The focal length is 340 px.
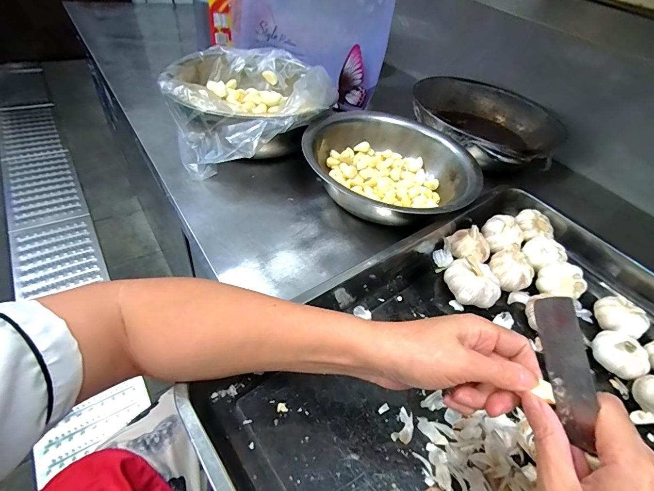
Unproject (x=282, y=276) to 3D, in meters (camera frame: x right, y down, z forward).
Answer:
(-0.060, 0.042, 0.451)

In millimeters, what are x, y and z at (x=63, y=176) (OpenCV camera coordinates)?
(-1533, -400, 1975)

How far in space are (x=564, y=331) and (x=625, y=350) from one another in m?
0.270

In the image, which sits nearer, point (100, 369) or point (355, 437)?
point (100, 369)

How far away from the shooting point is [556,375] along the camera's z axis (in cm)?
22.9

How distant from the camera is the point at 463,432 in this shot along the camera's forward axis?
0.334 meters

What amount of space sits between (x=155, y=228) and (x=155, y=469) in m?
1.308

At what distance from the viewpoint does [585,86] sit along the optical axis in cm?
97.6

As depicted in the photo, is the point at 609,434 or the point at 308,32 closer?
the point at 609,434

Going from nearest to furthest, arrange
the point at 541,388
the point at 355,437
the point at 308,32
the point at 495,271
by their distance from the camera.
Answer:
the point at 541,388
the point at 355,437
the point at 495,271
the point at 308,32

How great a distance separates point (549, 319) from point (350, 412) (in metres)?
0.205

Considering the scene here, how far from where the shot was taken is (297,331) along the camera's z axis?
0.869 ft

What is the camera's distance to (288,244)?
491 mm

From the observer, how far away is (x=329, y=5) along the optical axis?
686 mm

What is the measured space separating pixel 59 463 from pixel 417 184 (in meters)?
0.705

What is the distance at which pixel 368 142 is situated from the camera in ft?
2.119

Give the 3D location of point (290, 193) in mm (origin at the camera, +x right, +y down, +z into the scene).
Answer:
(-62, -88, 573)

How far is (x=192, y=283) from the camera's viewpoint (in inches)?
11.24

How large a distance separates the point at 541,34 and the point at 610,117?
0.327 metres

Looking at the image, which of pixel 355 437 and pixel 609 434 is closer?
pixel 609 434

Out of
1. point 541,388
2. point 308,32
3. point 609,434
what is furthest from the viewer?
point 308,32

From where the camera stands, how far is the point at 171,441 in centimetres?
55.4

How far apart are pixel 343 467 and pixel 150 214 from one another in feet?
5.685
